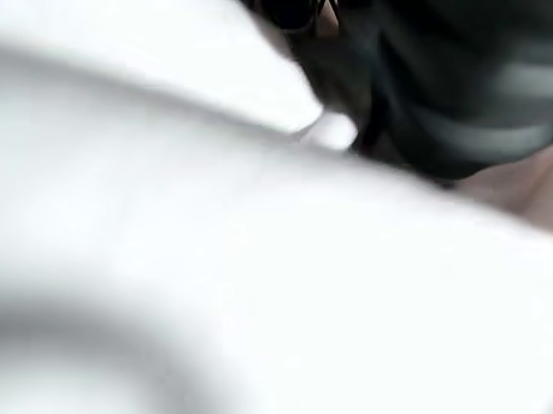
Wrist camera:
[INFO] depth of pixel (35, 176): 7.1 cm.
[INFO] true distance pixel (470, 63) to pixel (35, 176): 8.0 cm.
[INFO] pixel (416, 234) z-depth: 6.3 cm.
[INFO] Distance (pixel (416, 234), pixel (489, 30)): 3.6 cm.
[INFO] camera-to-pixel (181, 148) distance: 6.3 cm.
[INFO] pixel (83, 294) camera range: 5.5 cm.
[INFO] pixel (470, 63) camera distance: 6.5 cm.
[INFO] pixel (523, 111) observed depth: 6.8 cm.
